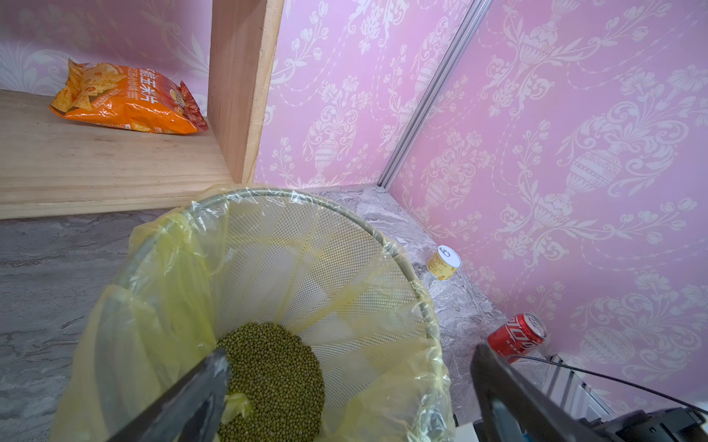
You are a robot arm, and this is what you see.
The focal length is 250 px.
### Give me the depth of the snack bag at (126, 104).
11.7 in.

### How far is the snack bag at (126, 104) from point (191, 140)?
3.0 in.

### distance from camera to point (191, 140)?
14.1 in.

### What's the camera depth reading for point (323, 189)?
31.6 in.

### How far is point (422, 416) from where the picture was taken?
6.2 in.

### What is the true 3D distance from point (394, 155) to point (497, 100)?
14.3 in.

